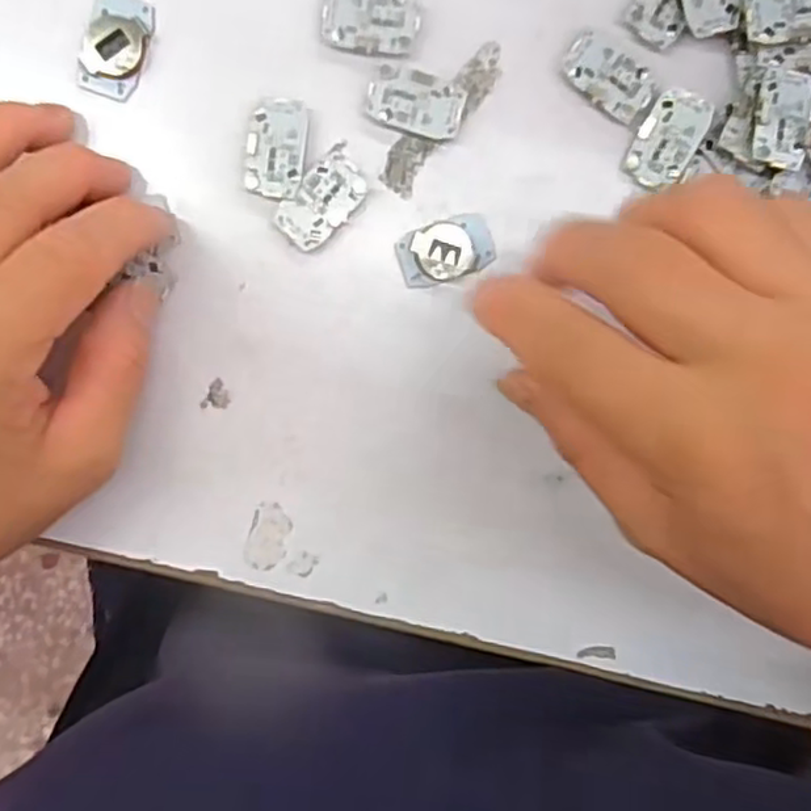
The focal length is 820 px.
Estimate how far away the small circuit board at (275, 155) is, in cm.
25.6
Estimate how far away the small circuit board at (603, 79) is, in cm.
25.5
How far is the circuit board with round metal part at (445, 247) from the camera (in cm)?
26.1
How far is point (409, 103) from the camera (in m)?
0.255
